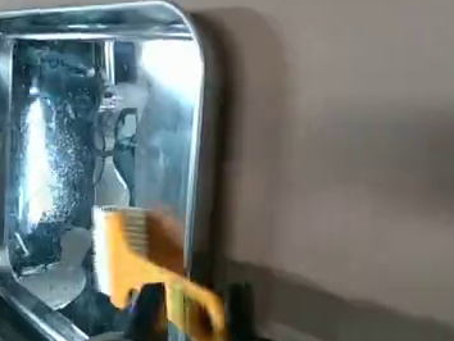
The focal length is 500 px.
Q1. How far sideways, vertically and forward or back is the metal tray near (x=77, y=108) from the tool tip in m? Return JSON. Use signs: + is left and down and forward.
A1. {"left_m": 0.074, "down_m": -0.053, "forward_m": 0.125}

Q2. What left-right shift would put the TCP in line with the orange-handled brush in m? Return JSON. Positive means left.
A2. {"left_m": 0.031}

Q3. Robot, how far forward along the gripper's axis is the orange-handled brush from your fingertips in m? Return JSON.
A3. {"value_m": 0.041}

